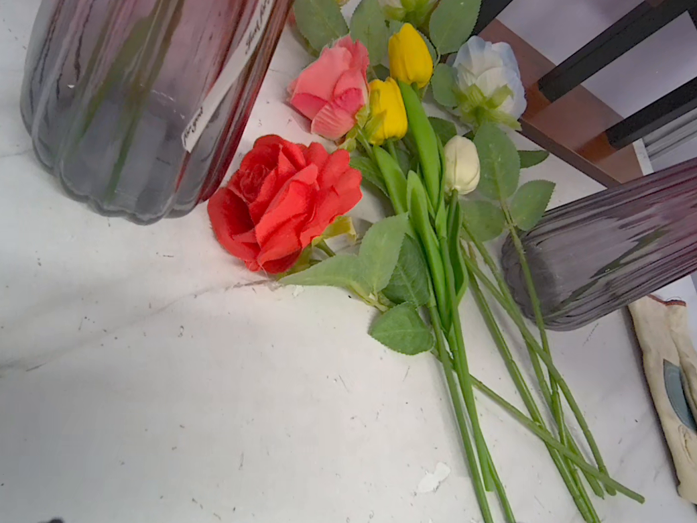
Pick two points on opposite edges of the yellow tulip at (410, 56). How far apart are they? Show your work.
Real span ≈ 4.6 cm
Edge pixels: (409, 24), (412, 83)
Apparent span = √((412 - 409)² + (83 - 24)²) = 59 px
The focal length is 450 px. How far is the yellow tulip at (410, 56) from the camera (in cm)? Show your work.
Distance from the camera = focal length · real span / apparent span = 450 · 4.6 / 59 = 35.1 cm
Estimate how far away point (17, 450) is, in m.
0.183
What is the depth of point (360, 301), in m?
0.310
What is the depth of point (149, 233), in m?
0.245
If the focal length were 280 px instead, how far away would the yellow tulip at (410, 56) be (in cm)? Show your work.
Distance from the camera = focal length · real span / apparent span = 280 · 4.6 / 59 = 21.8 cm
